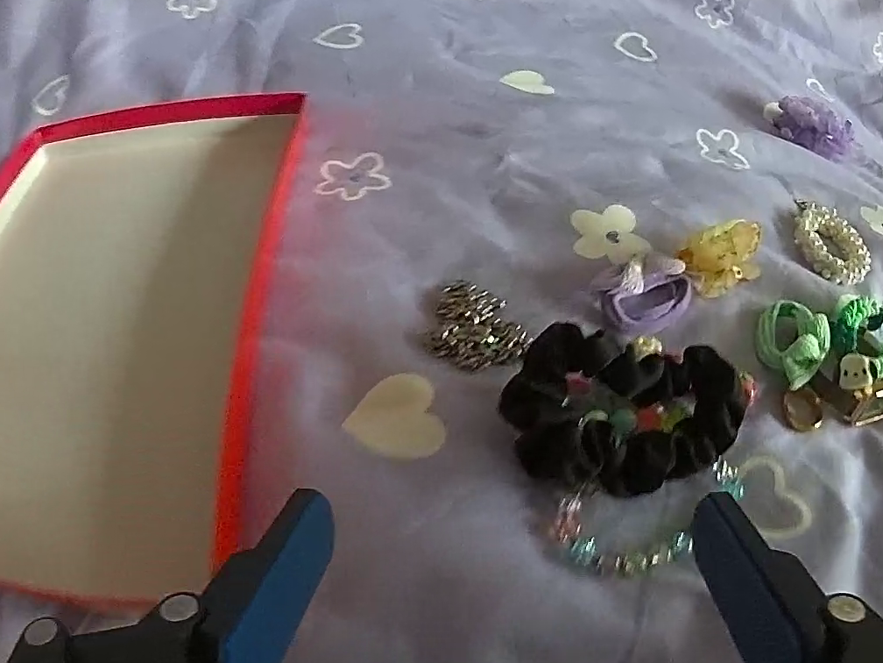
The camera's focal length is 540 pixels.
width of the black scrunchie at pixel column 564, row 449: 2.0 inches
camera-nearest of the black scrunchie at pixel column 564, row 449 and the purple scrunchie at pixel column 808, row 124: the black scrunchie
